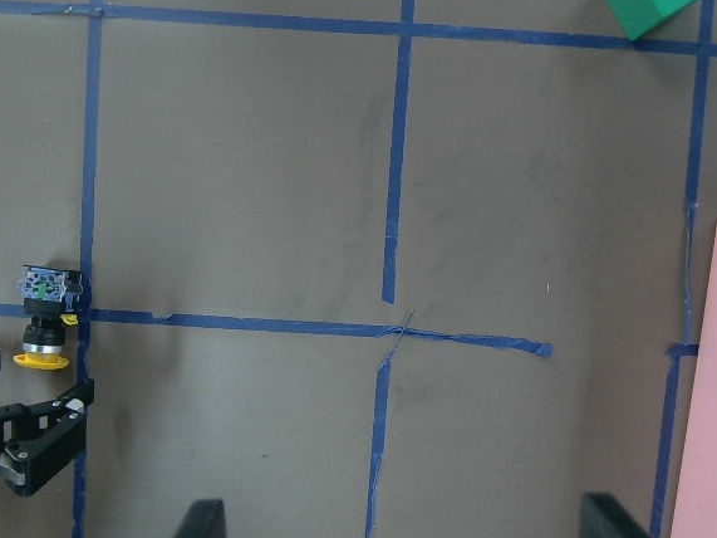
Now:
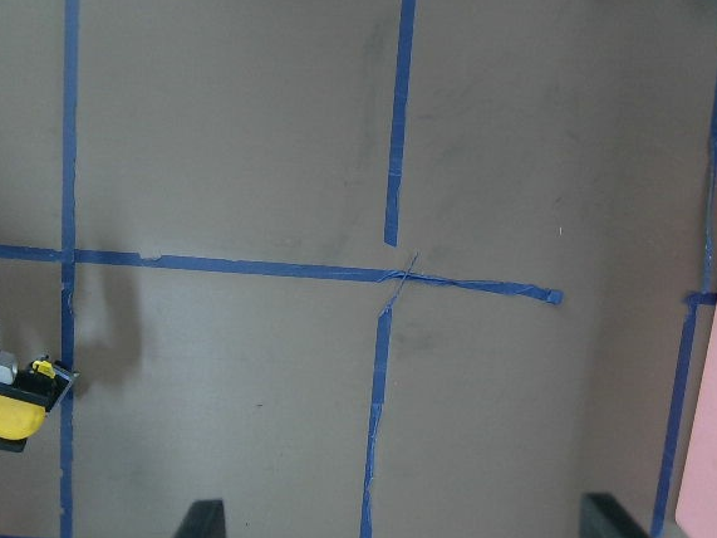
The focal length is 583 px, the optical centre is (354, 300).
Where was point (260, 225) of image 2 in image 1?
[265, 285]
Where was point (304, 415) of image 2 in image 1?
[307, 465]
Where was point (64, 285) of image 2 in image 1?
[80, 343]
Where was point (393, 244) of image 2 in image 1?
[391, 301]
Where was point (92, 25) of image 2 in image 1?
[111, 103]
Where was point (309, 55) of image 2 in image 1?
[311, 129]
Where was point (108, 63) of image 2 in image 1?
[125, 137]
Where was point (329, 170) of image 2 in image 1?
[330, 233]
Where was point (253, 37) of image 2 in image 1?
[259, 112]
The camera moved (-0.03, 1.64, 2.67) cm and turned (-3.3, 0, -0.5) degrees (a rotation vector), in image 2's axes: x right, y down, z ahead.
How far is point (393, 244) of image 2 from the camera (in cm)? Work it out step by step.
Same point in image 1: (391, 301)
Lens distortion: small
Corrected for the turn = (391, 301) rotated by (3.3, 0, 0.5) degrees = (391, 268)
Disparity in y = 268 - 244 = 24 px
Pixels from centre = 268 - 300 = -32 px
Depth = (focal length × move down - pixels from centre × move ahead) / disparity = (583 × 1.64 - (-32) × 2.67) / 24 = (956.12 - (-85.44)) / 24 = 1041.56 / 24 = 43.4 cm
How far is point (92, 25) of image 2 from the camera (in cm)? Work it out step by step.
Same point in image 1: (111, 103)
Lens distortion: small
Corrected for the turn = (111, 103) rotated by (3.3, 0, 0.5) degrees = (108, 63)
Disparity in y = 63 - 25 = 38 px
Pixels from centre = 63 - 300 = -237 px
Depth = (focal length × move down - pixels from centre × move ahead) / disparity = (583 × 1.64 - (-237) × 2.67) / 38 = (956.12 - (-632.79)) / 38 = 1588.91 / 38 = 41.8 cm
